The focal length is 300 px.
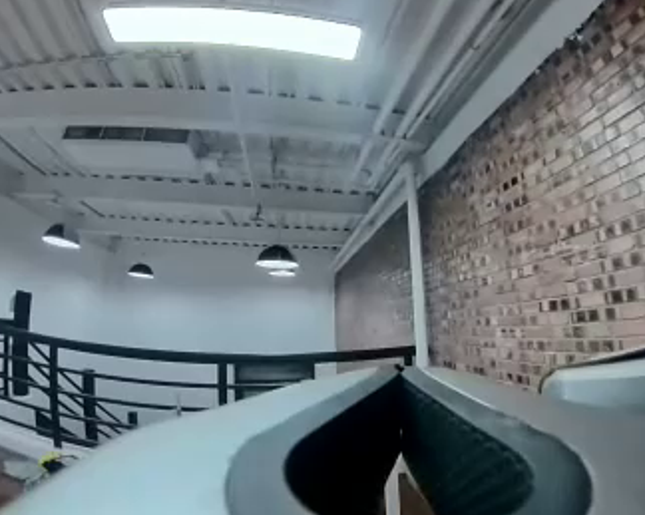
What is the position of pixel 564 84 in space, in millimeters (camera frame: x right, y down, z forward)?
(1041, -771, 915)

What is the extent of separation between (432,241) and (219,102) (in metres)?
2.084

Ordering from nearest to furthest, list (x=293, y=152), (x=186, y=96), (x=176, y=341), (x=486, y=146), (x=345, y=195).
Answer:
(x=486, y=146), (x=186, y=96), (x=293, y=152), (x=345, y=195), (x=176, y=341)

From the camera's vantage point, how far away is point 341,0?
1.449m

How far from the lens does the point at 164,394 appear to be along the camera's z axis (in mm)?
6023

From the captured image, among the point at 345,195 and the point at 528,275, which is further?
the point at 345,195

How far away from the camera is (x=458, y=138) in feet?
6.202

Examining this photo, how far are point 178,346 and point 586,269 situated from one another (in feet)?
20.875

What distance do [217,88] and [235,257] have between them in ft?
13.601

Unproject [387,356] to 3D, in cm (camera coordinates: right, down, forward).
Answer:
(48.8, 80.2, 232.0)

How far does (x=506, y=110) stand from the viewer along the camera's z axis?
134.8cm

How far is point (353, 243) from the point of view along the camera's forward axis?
492.8cm

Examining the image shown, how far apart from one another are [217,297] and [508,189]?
220.13 inches

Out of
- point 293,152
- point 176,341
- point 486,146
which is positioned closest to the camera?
point 486,146

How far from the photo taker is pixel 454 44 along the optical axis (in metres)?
1.260

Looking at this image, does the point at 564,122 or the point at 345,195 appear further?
the point at 345,195

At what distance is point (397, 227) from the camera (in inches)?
127.70

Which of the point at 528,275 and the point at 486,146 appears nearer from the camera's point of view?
the point at 528,275

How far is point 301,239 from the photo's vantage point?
17.379ft

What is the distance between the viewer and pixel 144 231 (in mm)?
5592

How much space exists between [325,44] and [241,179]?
3061 mm

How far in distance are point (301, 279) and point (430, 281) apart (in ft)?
13.228

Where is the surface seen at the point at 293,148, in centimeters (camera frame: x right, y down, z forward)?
(-33.9, -116.1, 314.6)
